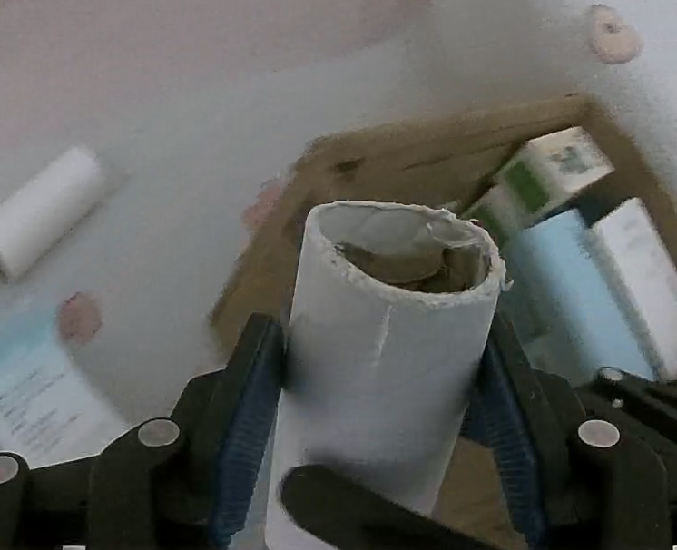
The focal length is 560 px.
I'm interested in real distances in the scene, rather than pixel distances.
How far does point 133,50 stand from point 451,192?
0.29m

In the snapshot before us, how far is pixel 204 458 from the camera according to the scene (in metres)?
0.08

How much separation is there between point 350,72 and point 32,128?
31.5cm

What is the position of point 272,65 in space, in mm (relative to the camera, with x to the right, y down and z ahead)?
(-65, -197, 500)

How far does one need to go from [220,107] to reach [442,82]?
0.21 m

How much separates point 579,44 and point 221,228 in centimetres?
32.1

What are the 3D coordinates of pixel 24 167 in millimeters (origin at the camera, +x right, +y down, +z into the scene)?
(-231, -69, 353)

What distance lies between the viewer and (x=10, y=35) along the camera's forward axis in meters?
0.34

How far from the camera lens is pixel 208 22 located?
0.45m

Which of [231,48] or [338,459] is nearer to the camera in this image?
[338,459]

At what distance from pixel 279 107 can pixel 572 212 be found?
27.8 centimetres

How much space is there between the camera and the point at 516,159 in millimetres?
363

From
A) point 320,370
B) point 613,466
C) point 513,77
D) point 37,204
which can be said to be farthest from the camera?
point 513,77

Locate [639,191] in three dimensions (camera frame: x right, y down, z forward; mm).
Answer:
(233, -59, 382)

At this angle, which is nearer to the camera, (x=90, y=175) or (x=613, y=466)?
(x=613, y=466)

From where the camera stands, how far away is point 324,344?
0.11 meters

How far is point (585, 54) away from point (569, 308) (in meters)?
0.21

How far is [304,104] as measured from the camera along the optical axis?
1.651ft

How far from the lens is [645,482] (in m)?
0.07

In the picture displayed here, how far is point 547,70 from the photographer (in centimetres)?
41.5

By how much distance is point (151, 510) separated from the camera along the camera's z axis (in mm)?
68

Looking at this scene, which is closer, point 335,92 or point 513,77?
point 513,77

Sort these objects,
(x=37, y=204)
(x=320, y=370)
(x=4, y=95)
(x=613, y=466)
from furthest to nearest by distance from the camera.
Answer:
(x=4, y=95) > (x=37, y=204) > (x=320, y=370) > (x=613, y=466)
